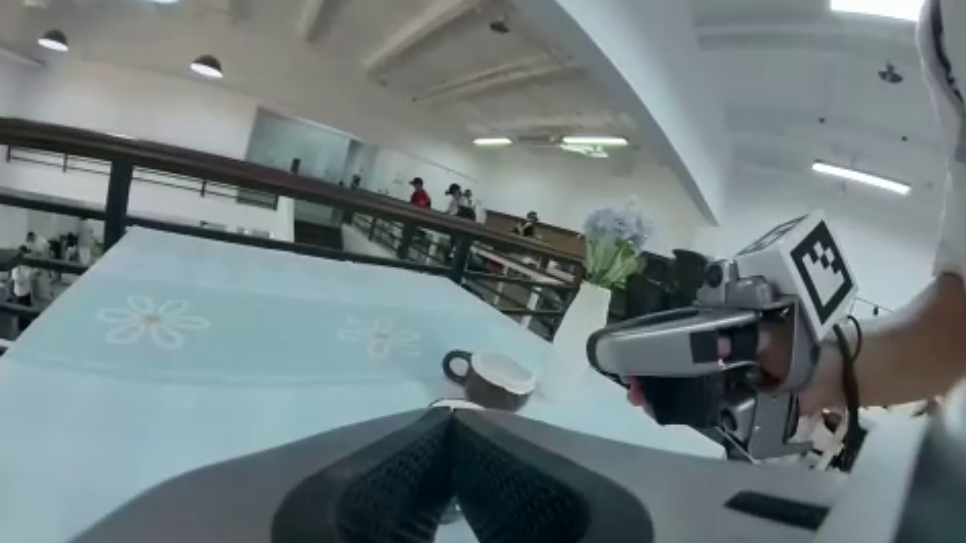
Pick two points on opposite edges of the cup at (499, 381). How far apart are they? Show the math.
True size ≈ 12.9 cm
Endpoints: (446, 372), (533, 387)
Size in the image = √((533 − 446)² + (387 − 372)²) = 88 px
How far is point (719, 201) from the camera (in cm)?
362.9
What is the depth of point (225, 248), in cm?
71.4
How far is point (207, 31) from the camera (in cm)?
377.9
